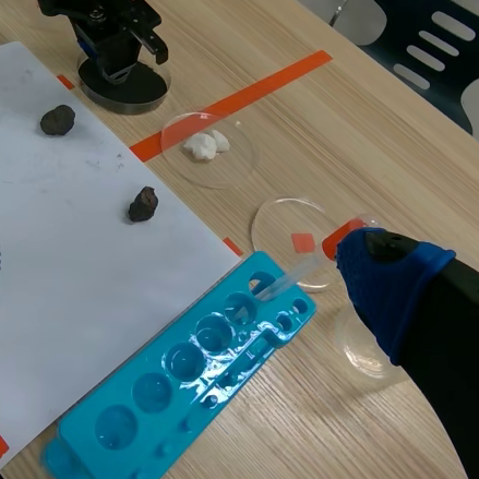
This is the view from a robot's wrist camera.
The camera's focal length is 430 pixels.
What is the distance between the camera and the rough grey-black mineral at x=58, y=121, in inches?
The depth is 13.5 inches.
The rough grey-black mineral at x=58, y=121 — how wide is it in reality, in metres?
Looks like 0.025 metres.
